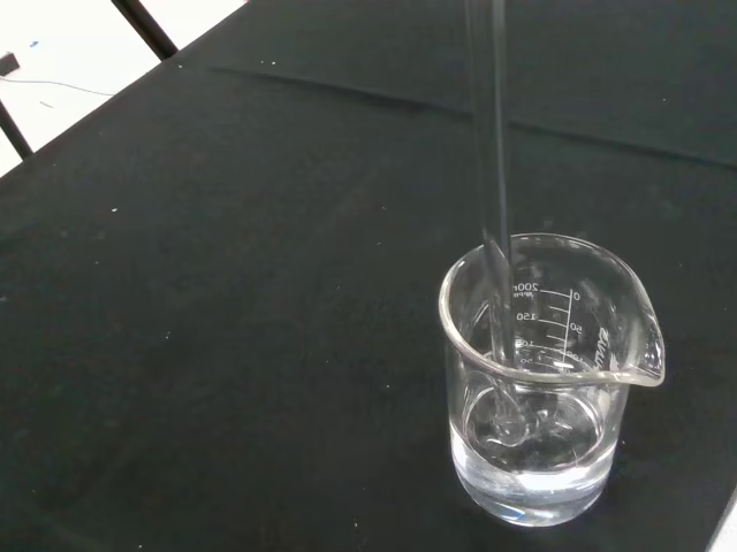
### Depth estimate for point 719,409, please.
roughly 306 mm

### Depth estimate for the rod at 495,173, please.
roughly 435 mm

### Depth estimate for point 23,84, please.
roughly 2091 mm

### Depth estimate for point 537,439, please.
roughly 263 mm

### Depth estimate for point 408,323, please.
roughly 358 mm

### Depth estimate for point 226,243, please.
roughly 416 mm

